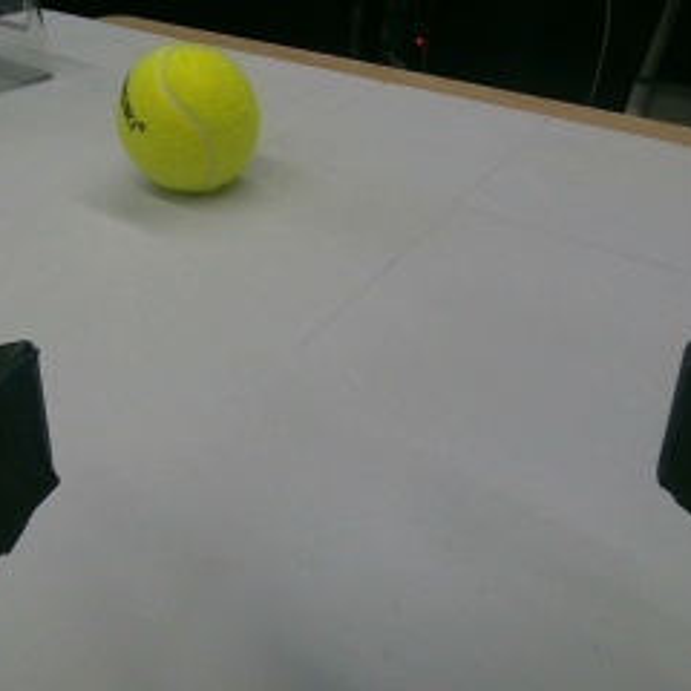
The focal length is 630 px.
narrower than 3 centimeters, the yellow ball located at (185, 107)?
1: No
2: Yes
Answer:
1
